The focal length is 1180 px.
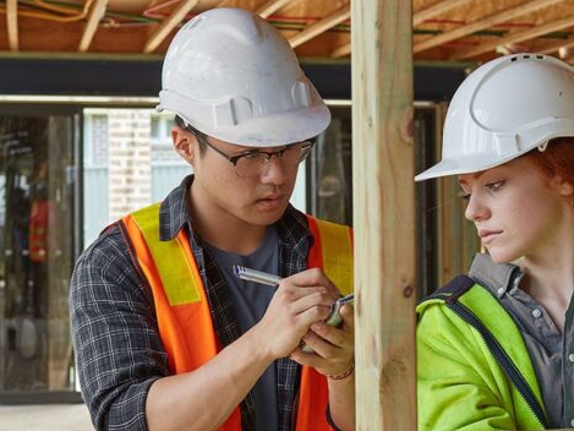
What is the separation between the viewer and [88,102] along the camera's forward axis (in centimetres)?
814

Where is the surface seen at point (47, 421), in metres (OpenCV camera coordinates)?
(-1.55, 1.33, 7.55)

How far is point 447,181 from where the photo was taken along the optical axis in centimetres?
872

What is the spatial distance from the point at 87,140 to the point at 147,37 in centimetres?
114

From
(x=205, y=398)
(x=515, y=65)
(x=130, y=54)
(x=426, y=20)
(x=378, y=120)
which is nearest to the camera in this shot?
(x=378, y=120)

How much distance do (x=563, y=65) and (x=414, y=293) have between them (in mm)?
935

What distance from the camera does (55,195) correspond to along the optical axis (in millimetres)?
8201

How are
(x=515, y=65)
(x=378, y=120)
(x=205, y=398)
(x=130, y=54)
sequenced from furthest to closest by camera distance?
(x=130, y=54), (x=515, y=65), (x=205, y=398), (x=378, y=120)

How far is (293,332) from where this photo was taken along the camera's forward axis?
4.79ft

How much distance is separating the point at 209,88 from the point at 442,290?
1.56 feet

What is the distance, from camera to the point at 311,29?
6.52m

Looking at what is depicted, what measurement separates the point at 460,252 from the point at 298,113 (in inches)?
276

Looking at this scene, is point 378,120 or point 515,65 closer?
point 378,120

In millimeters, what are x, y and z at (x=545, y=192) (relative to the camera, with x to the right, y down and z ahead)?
(366, -32, 1665)

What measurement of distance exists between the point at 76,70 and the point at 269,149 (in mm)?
6456

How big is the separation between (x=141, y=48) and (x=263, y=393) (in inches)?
258

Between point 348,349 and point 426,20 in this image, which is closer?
point 348,349

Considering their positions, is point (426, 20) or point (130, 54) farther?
point (130, 54)

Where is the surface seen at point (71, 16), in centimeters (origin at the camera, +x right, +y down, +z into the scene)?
(-127, -117, 706)

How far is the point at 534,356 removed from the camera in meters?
1.57

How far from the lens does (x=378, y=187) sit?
99 cm

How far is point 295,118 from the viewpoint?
180 centimetres

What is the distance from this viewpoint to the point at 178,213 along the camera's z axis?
1.78 m
